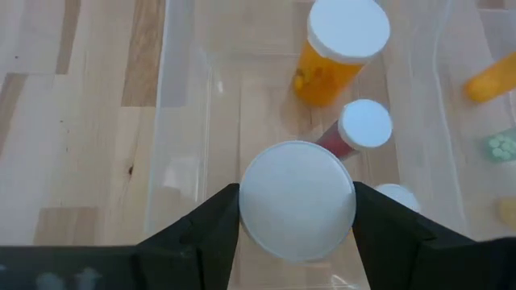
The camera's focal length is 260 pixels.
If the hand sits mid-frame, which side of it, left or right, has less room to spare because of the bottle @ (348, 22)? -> Right
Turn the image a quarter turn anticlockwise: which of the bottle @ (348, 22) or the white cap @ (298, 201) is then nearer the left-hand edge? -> The bottle
